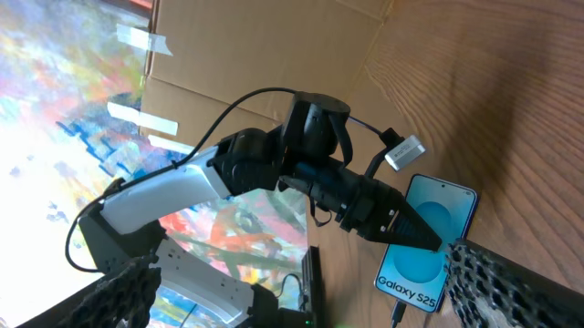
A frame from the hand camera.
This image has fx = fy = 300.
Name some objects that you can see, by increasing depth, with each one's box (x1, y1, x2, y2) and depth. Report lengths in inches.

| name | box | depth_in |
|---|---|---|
| blue smartphone | [374, 174, 478, 313] | 13.2 |
| cardboard sheet | [149, 0, 381, 121] | 32.9 |
| colorful abstract painting | [0, 0, 307, 327] | 34.8 |

